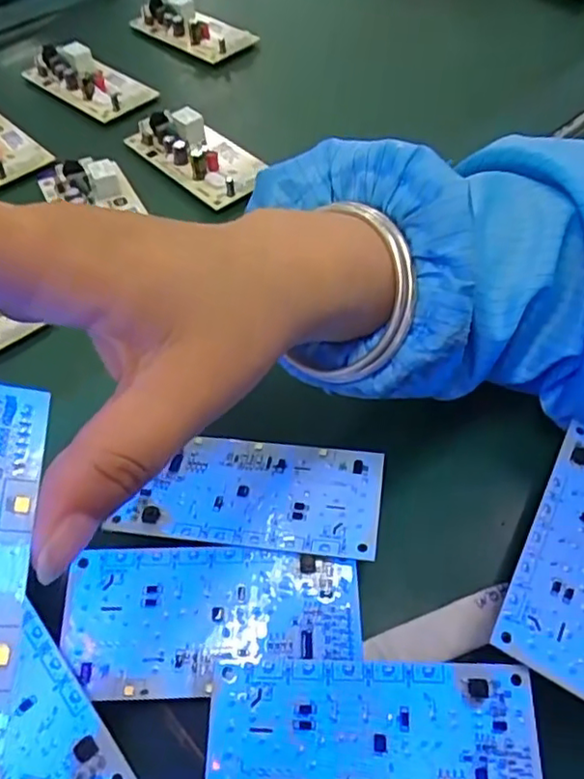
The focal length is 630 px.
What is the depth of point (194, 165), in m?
0.42
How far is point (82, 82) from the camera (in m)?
0.48
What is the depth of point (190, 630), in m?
0.24
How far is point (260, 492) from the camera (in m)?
0.27
